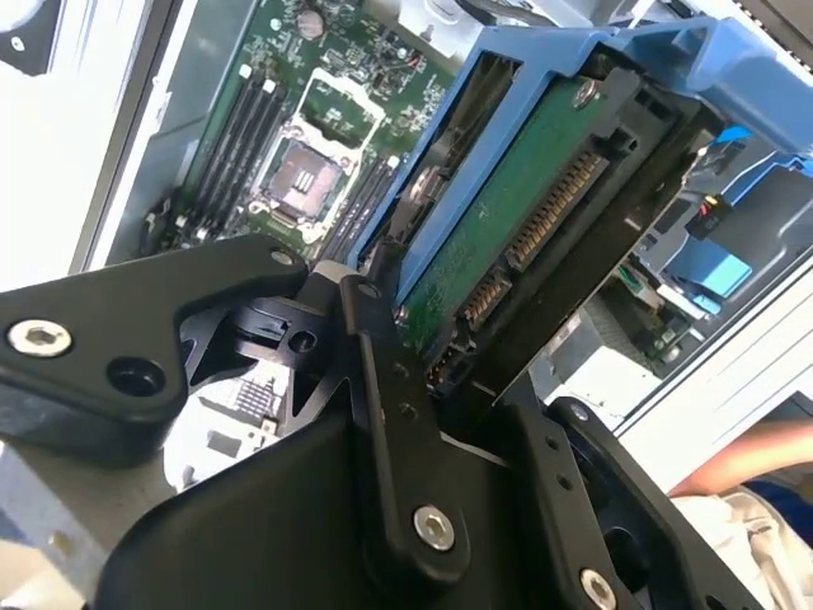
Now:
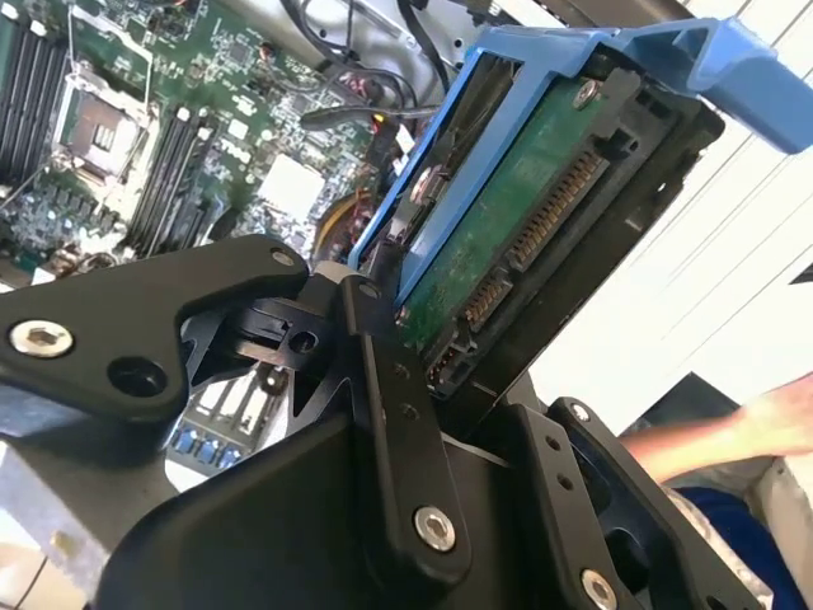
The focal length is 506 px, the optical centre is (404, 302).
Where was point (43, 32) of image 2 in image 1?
[272, 89]
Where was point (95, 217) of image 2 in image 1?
hidden
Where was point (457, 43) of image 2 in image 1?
hidden
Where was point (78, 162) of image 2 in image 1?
[274, 203]
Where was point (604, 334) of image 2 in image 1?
[734, 351]
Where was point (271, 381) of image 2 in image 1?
hidden
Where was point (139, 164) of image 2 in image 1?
[333, 205]
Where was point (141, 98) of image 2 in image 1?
[350, 146]
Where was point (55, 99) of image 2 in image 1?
[262, 147]
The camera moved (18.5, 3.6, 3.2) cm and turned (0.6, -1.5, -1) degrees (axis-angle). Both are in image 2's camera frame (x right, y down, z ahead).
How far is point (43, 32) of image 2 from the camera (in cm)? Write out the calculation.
Match in image 1: (272, 89)
Lens distortion: small
With the camera's turn undone = (272, 89) rotated by (-0.6, 1.5, 1) degrees = (290, 94)
Disparity in x = 290 − 43 = 247 px
Pixels from centre = 290 − 404 = -114 px
Depth = (focal length × move right − pixels from centre × move ahead) ÷ disparity = (506 × 18.5 − (-114) × 3.2) ÷ 247 = (9361 − (-364.8)) ÷ 247 = 9725.8 ÷ 247 = 39.4 cm
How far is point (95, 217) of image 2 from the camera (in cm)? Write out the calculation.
Match in image 1: hidden, so can't triangulate
Estimated depth ≈ 47.1 cm
